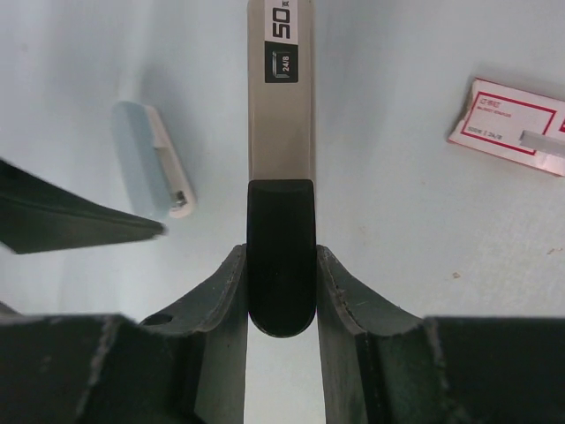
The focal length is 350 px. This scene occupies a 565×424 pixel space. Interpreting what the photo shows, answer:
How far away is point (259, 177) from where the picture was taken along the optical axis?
0.131 metres

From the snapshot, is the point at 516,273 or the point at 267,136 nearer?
the point at 267,136

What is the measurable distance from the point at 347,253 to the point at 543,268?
125 millimetres

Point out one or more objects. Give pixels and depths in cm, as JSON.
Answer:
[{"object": "pale bluish small cylinder", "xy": [150, 172], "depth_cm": 27.7}, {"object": "stapler", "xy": [281, 115], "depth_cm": 13.1}, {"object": "red-white-grey packet", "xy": [508, 124], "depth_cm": 20.2}]

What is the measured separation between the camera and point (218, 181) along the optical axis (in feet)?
0.981

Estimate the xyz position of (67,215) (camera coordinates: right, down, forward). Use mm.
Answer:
(-102, 1, 159)

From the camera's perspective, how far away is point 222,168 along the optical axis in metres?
0.296

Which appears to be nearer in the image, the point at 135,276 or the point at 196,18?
the point at 196,18

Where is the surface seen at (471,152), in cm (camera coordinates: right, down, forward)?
(11.9, -4.0, 22.1)

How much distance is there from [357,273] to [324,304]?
174 millimetres

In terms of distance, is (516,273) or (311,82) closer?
(311,82)

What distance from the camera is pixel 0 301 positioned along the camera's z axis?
1.526 feet

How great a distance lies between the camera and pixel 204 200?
12.13 inches

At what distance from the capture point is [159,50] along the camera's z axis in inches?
12.03

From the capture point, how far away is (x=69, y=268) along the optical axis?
0.397m

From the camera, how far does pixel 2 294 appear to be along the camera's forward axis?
46.2 centimetres

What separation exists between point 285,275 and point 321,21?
0.200 meters

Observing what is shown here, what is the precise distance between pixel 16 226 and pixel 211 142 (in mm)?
165
